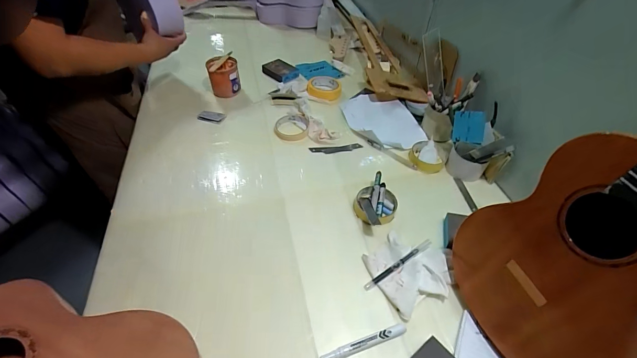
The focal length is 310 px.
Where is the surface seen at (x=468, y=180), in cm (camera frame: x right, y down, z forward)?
(32.7, 0.4, 68.2)

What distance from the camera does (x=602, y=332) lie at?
329 millimetres

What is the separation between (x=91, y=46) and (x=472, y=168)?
33.40 inches

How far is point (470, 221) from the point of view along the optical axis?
0.472 meters

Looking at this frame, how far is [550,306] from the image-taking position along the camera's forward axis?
37.3 cm

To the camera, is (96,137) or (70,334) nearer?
(70,334)

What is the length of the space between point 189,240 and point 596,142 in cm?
61.1

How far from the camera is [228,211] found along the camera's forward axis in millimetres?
620

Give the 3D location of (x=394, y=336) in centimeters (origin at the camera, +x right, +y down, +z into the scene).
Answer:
(11.0, 22.7, 45.0)

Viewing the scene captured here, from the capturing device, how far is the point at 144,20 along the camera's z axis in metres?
0.798

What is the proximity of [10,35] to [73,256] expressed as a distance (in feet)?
3.281

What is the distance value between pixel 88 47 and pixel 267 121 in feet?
1.322

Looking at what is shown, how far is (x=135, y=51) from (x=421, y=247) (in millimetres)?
790

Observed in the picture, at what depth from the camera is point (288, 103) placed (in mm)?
867

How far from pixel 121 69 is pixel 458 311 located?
2.831ft

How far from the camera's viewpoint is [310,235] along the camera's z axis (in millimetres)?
613

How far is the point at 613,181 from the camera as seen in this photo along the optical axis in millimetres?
314

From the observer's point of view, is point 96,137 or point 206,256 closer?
point 206,256

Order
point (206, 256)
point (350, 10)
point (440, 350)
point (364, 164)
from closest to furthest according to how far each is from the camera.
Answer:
point (440, 350) < point (206, 256) < point (364, 164) < point (350, 10)

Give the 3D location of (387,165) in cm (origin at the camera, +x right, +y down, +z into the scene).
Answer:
(15.7, -3.1, 70.9)

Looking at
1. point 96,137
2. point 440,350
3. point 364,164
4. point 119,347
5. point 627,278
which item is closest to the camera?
point 627,278

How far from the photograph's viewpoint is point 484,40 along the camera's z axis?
0.866m

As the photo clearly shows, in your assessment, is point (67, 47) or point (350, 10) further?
point (350, 10)
